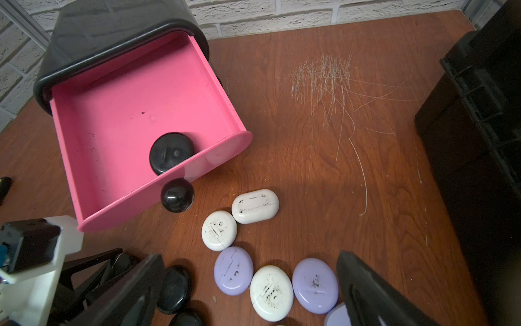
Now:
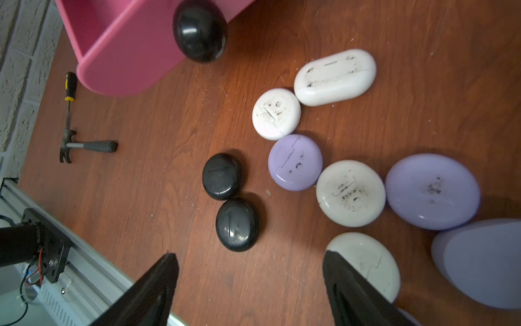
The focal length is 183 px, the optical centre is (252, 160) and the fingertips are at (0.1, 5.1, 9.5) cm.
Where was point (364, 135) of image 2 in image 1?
[278, 244]
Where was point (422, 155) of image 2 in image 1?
[308, 259]
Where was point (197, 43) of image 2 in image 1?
[175, 204]
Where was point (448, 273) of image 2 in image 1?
out of view
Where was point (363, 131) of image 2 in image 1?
[277, 241]
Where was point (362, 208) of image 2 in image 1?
[279, 304]
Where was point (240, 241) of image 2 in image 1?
out of view
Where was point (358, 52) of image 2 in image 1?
[268, 191]
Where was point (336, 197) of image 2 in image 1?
[262, 297]
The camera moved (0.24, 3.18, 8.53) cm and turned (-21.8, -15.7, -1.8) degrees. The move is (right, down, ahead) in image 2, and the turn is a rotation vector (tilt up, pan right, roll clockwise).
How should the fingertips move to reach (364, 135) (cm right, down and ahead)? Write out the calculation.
Match in image 1: (278, 244)
Lens distortion: small
With the camera's turn undone = (278, 244) rotated by (21.8, 15.7, 1.8) degrees = (326, 173)
Parallax in x = 326 - 364 = -38 px
Pixels from centre = 326 - 252 = 74 px
Depth = (focal length · move right - pixels from centre · move ahead) / parallax = (183 · 0.24 - 74 · 8.53) / (-38) = (43.92 - 631.22) / (-38) = -587.3 / (-38) = 15.5 cm
Right of the camera = (x - centre x) · depth / focal length = (364 - 252) · 15.5 / 183 = 9.5 cm
Down from the camera = (y - centre y) · depth / focal length = (135 - 160) · 15.5 / 183 = -2.1 cm
Offset = (right, down, depth) - fingertips = (9.5, -2.1, 15.5) - (0.1, 5.1, 9.5) = (9.4, -7.2, 6.0) cm
Between the fingers? no
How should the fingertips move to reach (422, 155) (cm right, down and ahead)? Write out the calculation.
Match in image 1: (308, 259)
Lens distortion: small
With the camera's turn undone = (308, 259) rotated by (21.8, 15.7, 1.8) degrees = (356, 190)
Parallax in x = 356 - 422 = -66 px
Pixels from centre = 356 - 252 = 104 px
Depth = (focal length · move right - pixels from centre · move ahead) / parallax = (183 · 0.24 - 104 · 8.53) / (-66) = (43.92 - 887.12) / (-66) = -843.2 / (-66) = 12.8 cm
Right of the camera = (x - centre x) · depth / focal length = (422 - 252) · 12.8 / 183 = 11.9 cm
Down from the camera = (y - centre y) · depth / focal length = (155 - 160) · 12.8 / 183 = -0.3 cm
Offset = (right, down, depth) - fingertips = (11.9, -0.3, 12.8) - (0.1, 5.1, 9.5) = (11.8, -5.4, 3.3) cm
Between the fingers? no
